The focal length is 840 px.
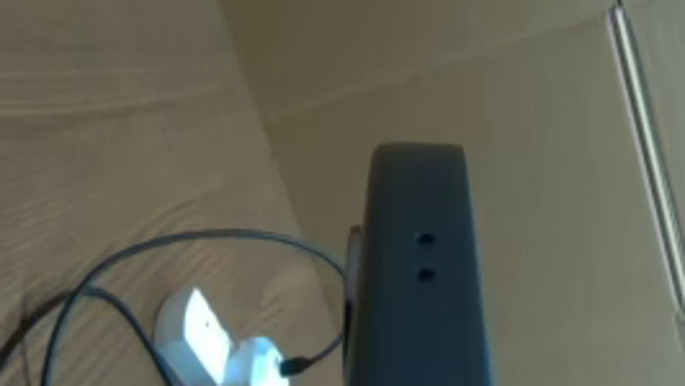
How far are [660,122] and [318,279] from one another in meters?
0.460

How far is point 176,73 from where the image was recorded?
802mm

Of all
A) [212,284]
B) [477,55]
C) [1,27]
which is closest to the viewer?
[1,27]

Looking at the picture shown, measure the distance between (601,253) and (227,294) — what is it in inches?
20.01

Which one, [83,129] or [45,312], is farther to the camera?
[83,129]

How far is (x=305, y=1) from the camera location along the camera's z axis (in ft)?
3.378

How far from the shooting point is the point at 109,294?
541 millimetres

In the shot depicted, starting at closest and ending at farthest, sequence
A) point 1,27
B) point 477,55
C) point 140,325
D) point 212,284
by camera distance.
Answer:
point 1,27, point 140,325, point 212,284, point 477,55

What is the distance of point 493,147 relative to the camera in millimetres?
1024

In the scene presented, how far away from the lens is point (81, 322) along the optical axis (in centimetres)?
49.9

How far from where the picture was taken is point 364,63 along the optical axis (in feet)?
3.384

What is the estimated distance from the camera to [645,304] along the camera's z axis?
3.380 ft

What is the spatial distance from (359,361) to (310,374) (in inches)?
32.67

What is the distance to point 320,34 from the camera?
103.3 centimetres

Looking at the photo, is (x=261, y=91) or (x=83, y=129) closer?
(x=83, y=129)

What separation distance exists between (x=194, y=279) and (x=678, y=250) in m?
0.630

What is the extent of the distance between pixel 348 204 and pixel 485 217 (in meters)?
0.171

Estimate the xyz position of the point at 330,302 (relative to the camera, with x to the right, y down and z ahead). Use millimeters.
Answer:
(-14, 142, 1079)

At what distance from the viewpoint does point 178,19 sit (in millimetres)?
861

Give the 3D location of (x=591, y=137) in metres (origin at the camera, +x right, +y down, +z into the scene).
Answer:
(0.301, -0.066, 1.006)

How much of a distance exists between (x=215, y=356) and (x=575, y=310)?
586mm

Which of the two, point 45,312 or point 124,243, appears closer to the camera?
point 45,312

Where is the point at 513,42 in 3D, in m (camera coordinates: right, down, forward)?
(0.203, -0.176, 1.002)
